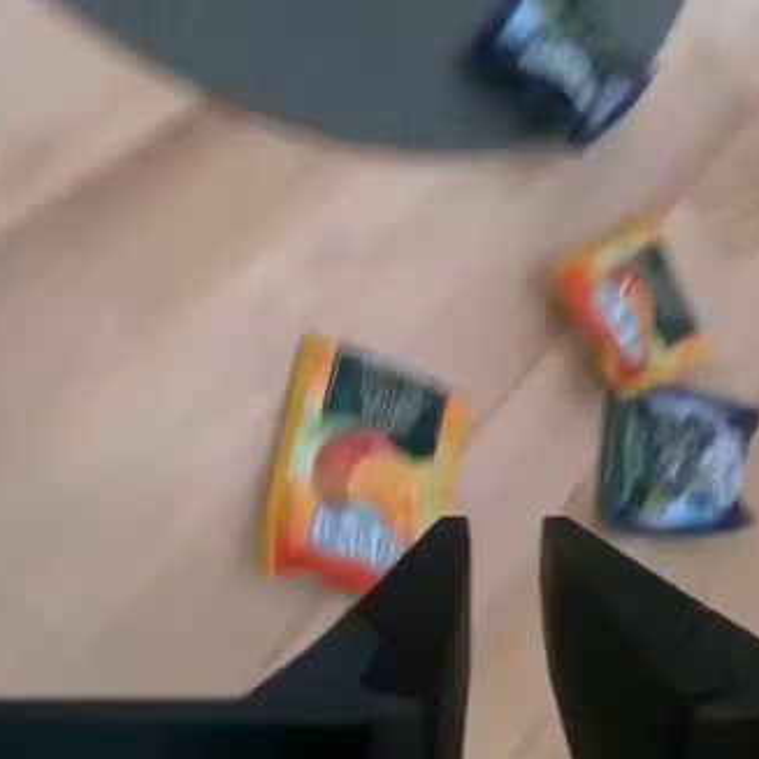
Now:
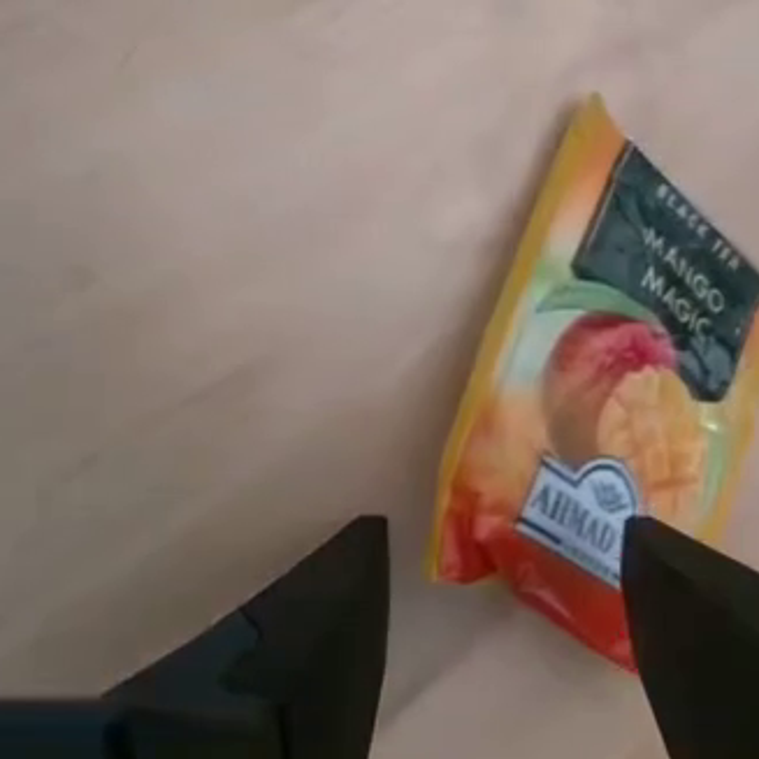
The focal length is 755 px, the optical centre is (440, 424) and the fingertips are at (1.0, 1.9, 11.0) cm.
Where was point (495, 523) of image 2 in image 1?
[299, 545]
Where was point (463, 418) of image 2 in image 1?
[274, 500]
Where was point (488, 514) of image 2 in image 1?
[294, 541]
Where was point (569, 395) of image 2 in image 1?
[328, 478]
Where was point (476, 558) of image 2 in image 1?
[294, 563]
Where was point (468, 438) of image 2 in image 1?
[280, 508]
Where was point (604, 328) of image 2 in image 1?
[343, 441]
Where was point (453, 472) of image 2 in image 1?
[275, 525]
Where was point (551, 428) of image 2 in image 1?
[321, 496]
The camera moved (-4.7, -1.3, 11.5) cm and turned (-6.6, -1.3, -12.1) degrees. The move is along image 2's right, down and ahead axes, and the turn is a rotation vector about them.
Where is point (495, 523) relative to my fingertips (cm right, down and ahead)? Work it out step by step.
Same point in image 1: (299, 545)
Lens distortion: small
With the camera's turn undone = (299, 545) rotated by (6.6, 1.3, 12.1) degrees = (305, 427)
Disparity in x = 305 - 495 = -190 px
Pixels from centre = 305 - 440 = -135 px
Depth = (focal length * move right - pixels from centre * move ahead) / disparity = (755 * (-4.7) - (-135) * 11.5) / (-190) = (-3548.5 - (-1552.5)) / (-190) = -1996 / (-190) = 10.5 cm
Right of the camera = (x - centre x) * depth / focal length = (495 - 440) * 10.5 / 755 = 0.8 cm
Down from the camera = (y - centre y) * depth / focal length = (523 - 424) * 10.5 / 755 = 1.4 cm
Offset = (right, down, depth) - fingertips = (0.8, 1.4, 10.5) - (1.0, 1.9, 11.0) = (-0.2, -0.5, -0.5) cm
Would closing now pinch that exact spot? yes
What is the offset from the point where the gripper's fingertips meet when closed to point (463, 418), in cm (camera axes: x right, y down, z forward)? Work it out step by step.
Same point in image 1: (274, 500)
Lens distortion: small
With the camera's turn undone = (274, 500) rotated by (6.6, 1.3, 12.1) degrees = (289, 379)
Disparity in x = 289 - 463 = -174 px
Pixels from centre = 289 - 440 = -151 px
Depth = (focal length * move right - pixels from centre * move ahead) / disparity = (755 * (-4.7) - (-151) * 11.5) / (-174) = (-3548.5 - (-1736.5)) / (-174) = -1812 / (-174) = 10.4 cm
Right of the camera = (x - centre x) * depth / focal length = (463 - 440) * 10.4 / 755 = 0.3 cm
Down from the camera = (y - centre y) * depth / focal length = (418 - 424) * 10.4 / 755 = -0.1 cm
Offset = (right, down, depth) - fingertips = (0.3, -0.1, 10.4) - (1.0, 1.9, 11.0) = (-0.7, -2.0, -0.6) cm
Would closing now pinch that exact spot? no
